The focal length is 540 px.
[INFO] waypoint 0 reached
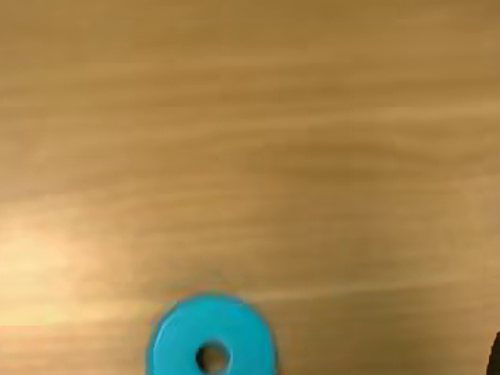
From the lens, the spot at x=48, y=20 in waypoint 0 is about 34.8 centimeters away.
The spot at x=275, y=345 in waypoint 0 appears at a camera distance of 26.1 centimeters.
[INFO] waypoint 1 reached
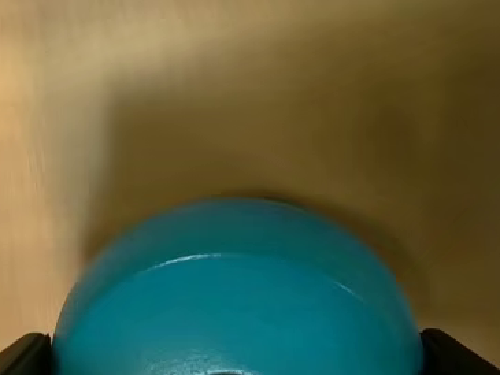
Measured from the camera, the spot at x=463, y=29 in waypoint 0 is 39.0 centimeters away.
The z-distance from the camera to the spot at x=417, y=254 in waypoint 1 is 10.1 centimeters.
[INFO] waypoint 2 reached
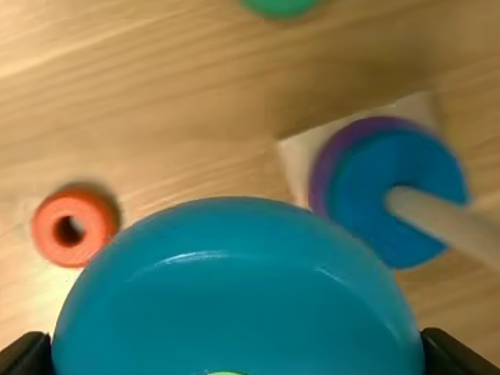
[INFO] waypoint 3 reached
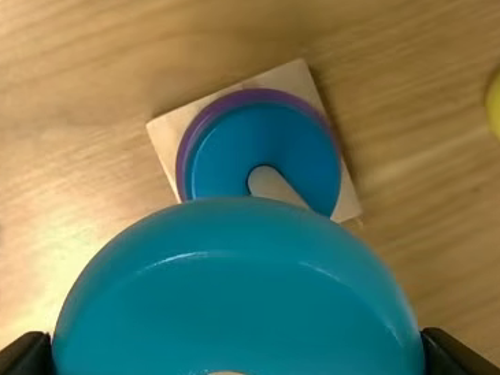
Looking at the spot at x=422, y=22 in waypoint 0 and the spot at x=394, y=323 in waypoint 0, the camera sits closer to the spot at x=394, y=323 in waypoint 0.
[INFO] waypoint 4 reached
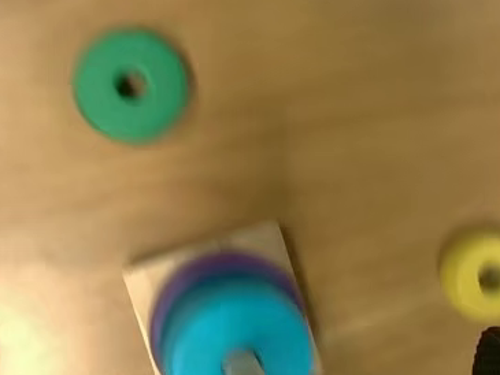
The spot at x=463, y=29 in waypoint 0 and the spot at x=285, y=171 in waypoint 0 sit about 18.5 centimeters from each other.
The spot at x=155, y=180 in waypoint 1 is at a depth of 9.6 centimeters.
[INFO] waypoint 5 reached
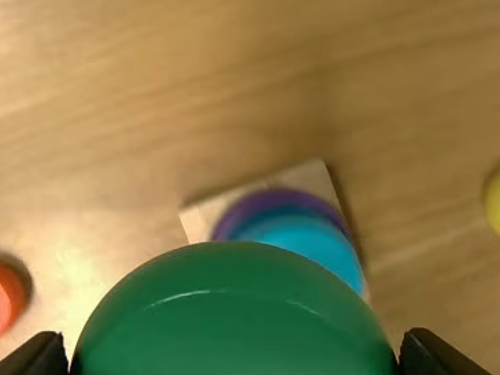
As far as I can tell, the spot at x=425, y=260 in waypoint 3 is 30.3 centimeters from the camera.
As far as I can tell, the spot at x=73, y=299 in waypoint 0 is 27.1 centimeters from the camera.
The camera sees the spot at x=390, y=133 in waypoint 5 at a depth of 31.3 centimeters.
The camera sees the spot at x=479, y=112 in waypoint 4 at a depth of 31.9 centimeters.
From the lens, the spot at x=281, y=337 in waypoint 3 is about 8.1 centimeters away.
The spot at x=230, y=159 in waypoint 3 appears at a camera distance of 22.5 centimeters.
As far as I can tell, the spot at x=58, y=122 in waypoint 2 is 29.4 centimeters from the camera.
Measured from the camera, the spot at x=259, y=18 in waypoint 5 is 29.8 centimeters away.
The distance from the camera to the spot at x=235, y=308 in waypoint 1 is 7.8 centimeters.
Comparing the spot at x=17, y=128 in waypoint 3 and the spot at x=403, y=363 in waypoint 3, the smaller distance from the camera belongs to the spot at x=403, y=363 in waypoint 3.
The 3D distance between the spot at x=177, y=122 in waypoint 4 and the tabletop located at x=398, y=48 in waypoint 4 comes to 13.4 centimeters.
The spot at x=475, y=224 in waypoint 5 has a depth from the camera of 32.6 centimeters.
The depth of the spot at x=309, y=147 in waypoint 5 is 31.0 centimeters.
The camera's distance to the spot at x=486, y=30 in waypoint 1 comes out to 8.4 centimeters.
